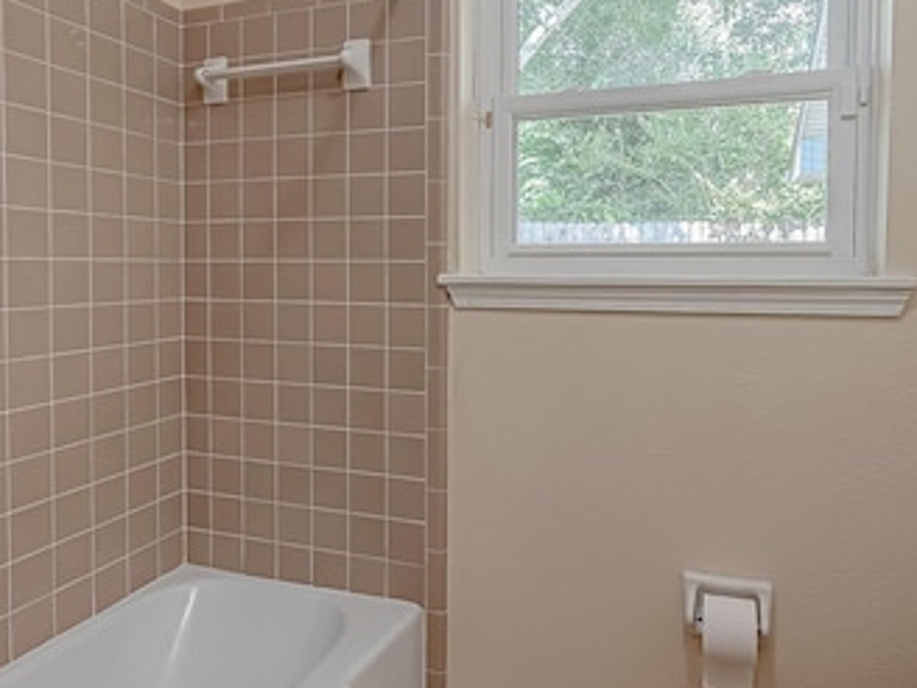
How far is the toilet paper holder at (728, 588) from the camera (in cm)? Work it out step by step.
Opposite edges: (684, 603), (772, 603)
Physical size ≈ 18.7 cm
Size in pixels = 772 - 684 = 88 px
Focal length ≈ 700 px
Distance = focal length × physical size / size in pixels = 700 × 18.7 / 88 = 148.8 cm
